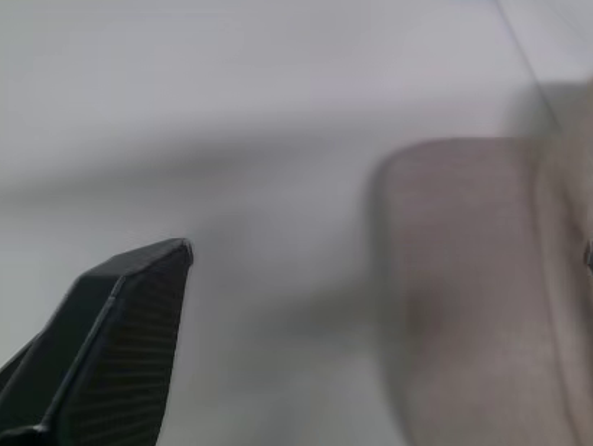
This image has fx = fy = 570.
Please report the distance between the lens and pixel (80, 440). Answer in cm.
That's 6.3 cm.

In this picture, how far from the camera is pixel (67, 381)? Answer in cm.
6.2 cm or so.

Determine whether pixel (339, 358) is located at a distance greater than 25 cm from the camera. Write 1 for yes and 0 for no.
0

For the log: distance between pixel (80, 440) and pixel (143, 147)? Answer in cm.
That's roughly 14.3 cm.

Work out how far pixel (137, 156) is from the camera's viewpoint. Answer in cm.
Close to 19.2 cm.

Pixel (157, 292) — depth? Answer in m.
About 0.086 m.

